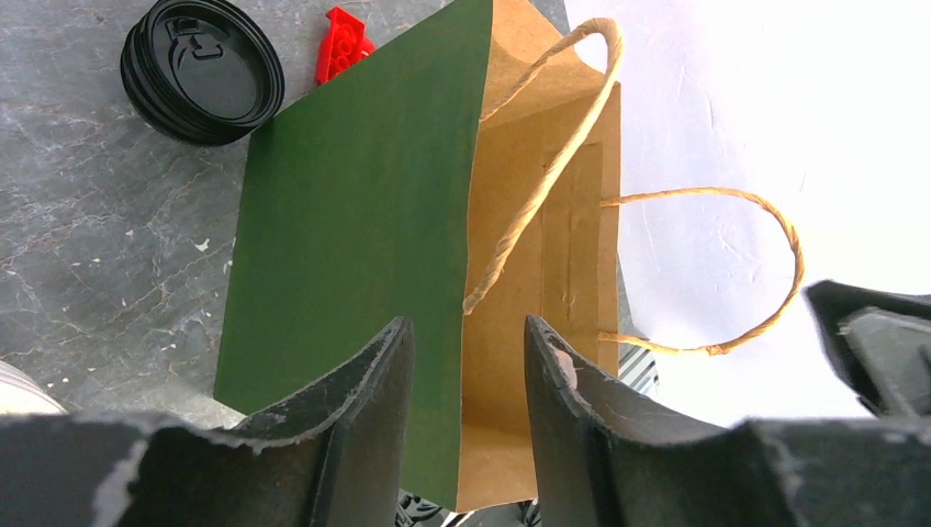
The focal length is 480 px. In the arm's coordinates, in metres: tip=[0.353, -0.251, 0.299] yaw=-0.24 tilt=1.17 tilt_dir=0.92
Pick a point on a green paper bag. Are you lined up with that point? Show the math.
Green paper bag: at (385, 187)
Where the gripper would land if lowered vertically: (206, 326)
Error right in the image ≈ 0.020 m
Error up in the image ≈ 0.065 m
Image right, in the arm's axes = (cos(yaw), sin(yaw)) = (cos(-0.24), sin(-0.24)) = (0.971, -0.238)
Image up, in the arm's axes = (-sin(yaw), cos(yaw)) = (0.238, 0.971)
Move = error right * image right + error up * image up = 0.020 * (0.971, -0.238) + 0.065 * (0.238, 0.971) = (0.035, 0.058) m
New position = tip + move = (0.353, -0.251) + (0.035, 0.058) = (0.388, -0.193) m
Length of the move = sqrt(0.035^2 + 0.058^2) = 0.068 m
Lined up (within 0.02 m)? 0.068 >= 0.02, so no
